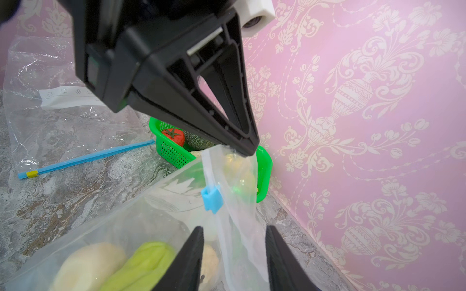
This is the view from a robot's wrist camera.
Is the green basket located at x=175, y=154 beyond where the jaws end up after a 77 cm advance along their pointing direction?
no
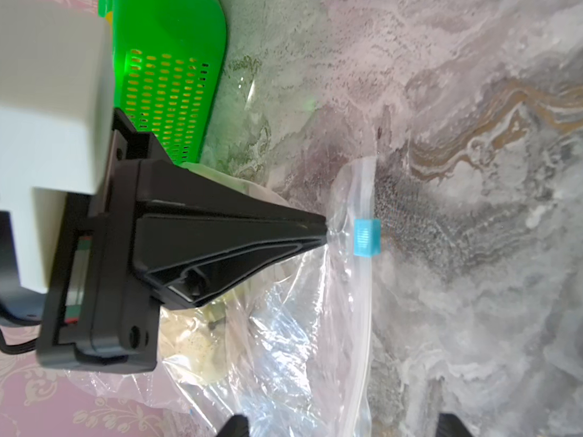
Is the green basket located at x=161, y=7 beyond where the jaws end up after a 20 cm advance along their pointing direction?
yes
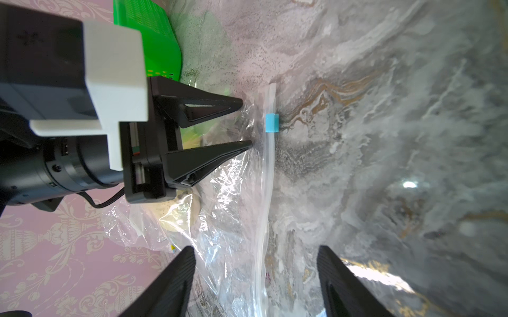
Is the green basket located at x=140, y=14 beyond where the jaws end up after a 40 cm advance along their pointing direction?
no
